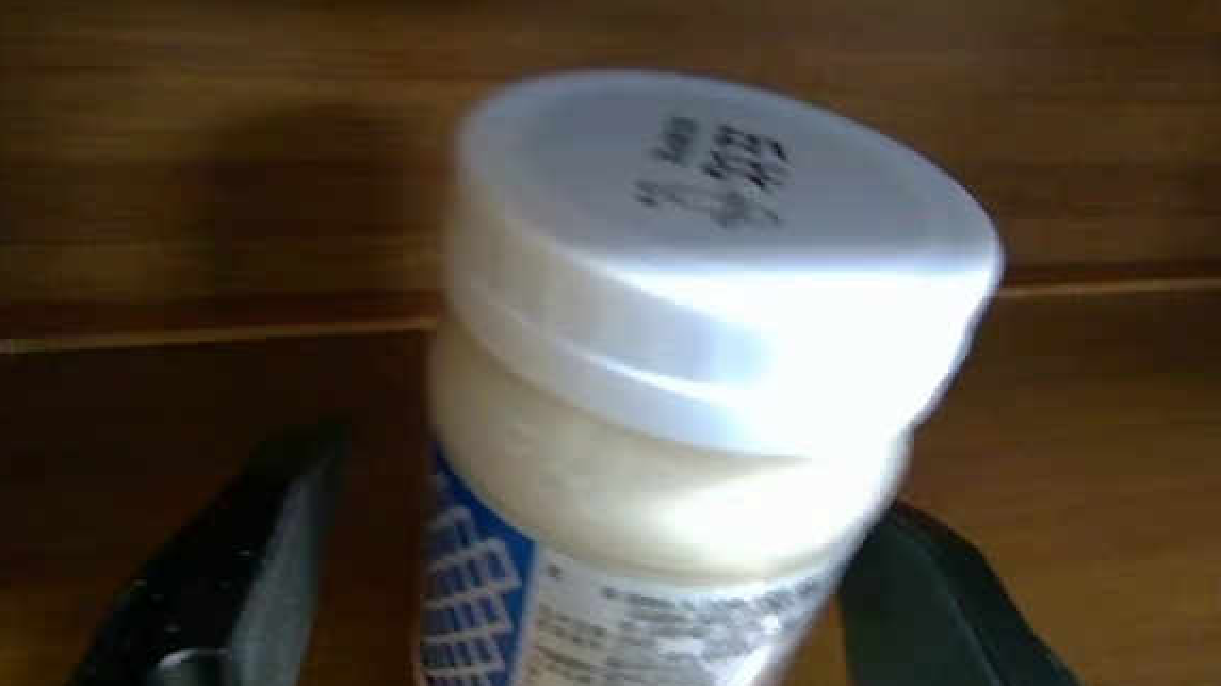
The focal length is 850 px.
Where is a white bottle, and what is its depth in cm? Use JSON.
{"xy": [717, 290], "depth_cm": 6.7}
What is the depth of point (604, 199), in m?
0.08
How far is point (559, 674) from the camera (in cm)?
10.0
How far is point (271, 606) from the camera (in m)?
0.08
